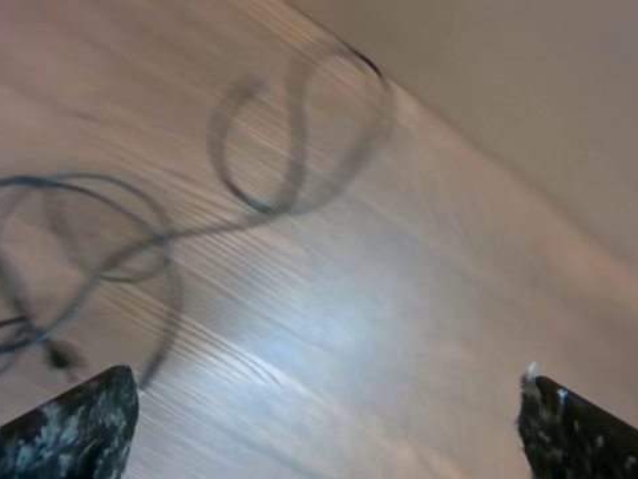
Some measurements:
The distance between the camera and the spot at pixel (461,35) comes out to 17.7 inches.
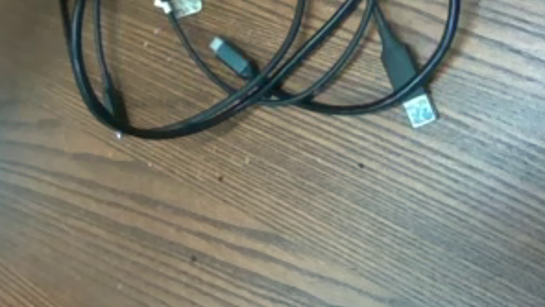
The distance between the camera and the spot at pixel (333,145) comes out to 12.1 inches.
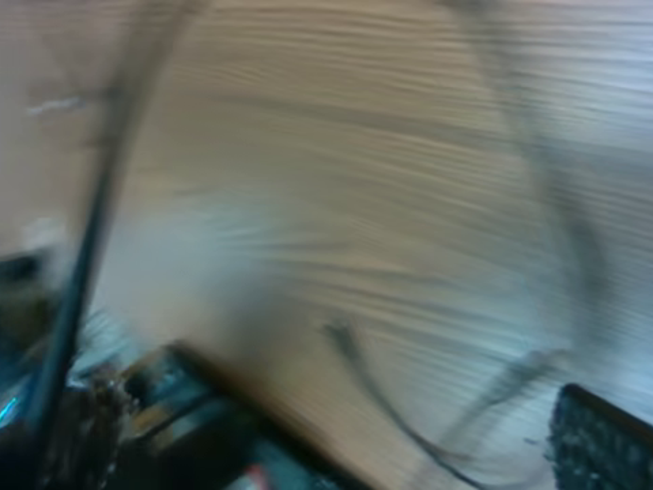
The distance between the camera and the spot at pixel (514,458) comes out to 10.4 inches.
